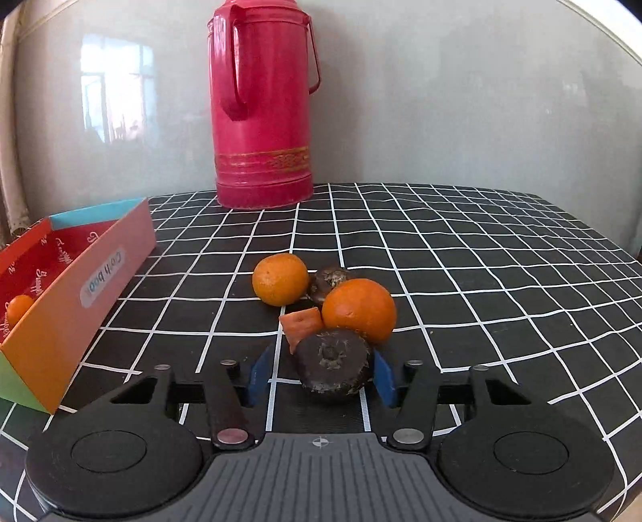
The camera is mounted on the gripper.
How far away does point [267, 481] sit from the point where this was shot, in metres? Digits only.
0.044
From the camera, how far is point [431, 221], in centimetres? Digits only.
34.6
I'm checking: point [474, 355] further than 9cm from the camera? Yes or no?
yes
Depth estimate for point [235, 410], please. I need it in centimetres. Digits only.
6.7
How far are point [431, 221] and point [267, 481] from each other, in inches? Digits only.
13.8
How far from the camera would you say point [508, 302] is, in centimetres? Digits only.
20.4
